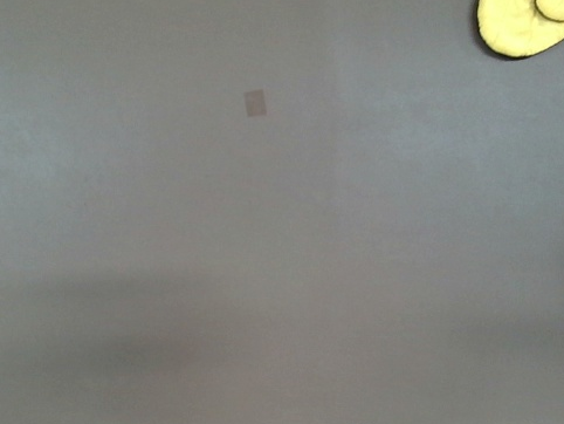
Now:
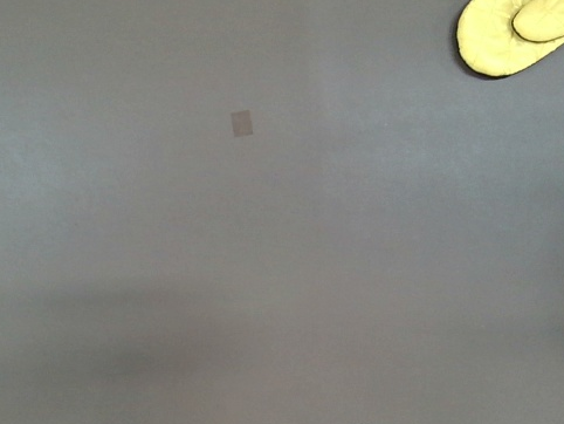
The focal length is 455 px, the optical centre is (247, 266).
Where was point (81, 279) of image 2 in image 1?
[90, 260]
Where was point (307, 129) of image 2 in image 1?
[321, 109]
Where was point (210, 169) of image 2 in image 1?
[222, 149]
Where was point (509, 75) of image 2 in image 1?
[530, 56]
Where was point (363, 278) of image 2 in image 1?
[375, 262]
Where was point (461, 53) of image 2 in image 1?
[481, 32]
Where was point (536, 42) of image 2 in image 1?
[559, 22]
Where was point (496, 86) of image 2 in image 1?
[516, 67]
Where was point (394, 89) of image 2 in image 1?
[412, 69]
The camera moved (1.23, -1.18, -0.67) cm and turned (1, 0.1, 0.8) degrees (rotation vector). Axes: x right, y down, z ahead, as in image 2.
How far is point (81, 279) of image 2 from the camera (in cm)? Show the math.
In image 1: (90, 260)
Lens distortion: small
Corrected for the turn = (90, 260) rotated by (-1, -0.1, -0.8) degrees = (89, 270)
Disparity in y = 270 - 279 = -9 px, too small to triangulate
Depth by eye ≈ 59.9 cm
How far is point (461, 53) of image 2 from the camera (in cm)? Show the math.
In image 1: (481, 32)
Lens distortion: small
Corrected for the turn = (481, 32) rotated by (-1, -0.1, -0.8) degrees = (475, 39)
Disparity in x = 475 - 461 = 14 px
Pixels from centre = 475 - 247 = 228 px
Depth = (focal length × move right - pixels from centre × move ahead) / disparity = (455 × 1.23 - 228 × (-0.67)) / 14 = (559.65 - (-152.76)) / 14 = 712.41 / 14 = 50.9 cm
